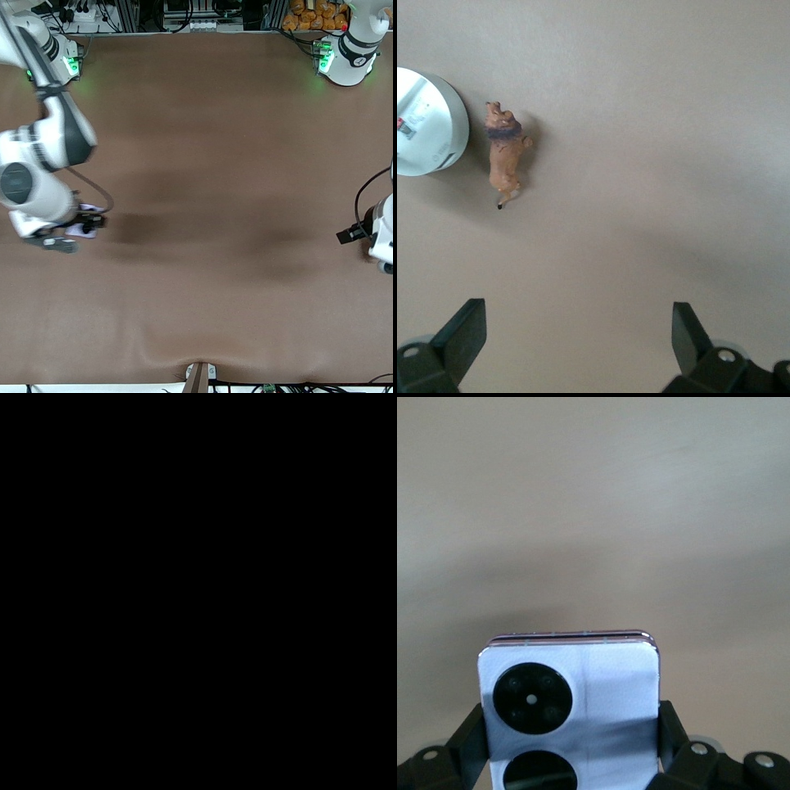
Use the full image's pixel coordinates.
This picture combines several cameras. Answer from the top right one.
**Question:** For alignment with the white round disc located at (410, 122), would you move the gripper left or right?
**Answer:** In this image, the white round disc located at (410, 122) sits on the gripper's left.

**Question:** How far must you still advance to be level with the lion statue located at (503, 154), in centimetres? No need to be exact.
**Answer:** The approach-axis offset between the TCP and the lion statue located at (503, 154) is 16 cm.

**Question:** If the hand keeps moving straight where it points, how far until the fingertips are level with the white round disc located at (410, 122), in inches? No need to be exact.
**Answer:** Along the tool axis, the white round disc located at (410, 122) sits beyond the tool tip by 8 in.

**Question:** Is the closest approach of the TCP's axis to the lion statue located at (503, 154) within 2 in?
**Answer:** No

